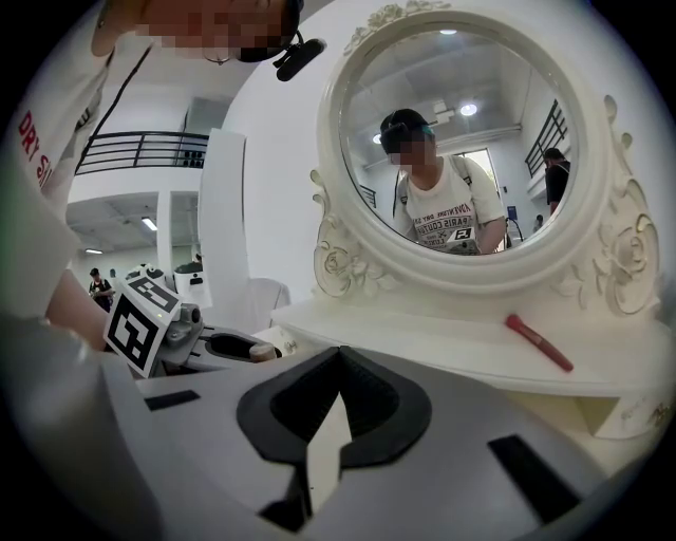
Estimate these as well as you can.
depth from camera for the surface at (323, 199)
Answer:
Close to 34.3 cm.
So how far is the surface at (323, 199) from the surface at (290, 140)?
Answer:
About 32.5 cm.
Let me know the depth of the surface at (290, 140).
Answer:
The camera is 44.4 cm from the surface at (290, 140).
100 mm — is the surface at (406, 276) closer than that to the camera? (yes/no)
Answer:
No
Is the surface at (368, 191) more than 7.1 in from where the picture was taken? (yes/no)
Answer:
Yes
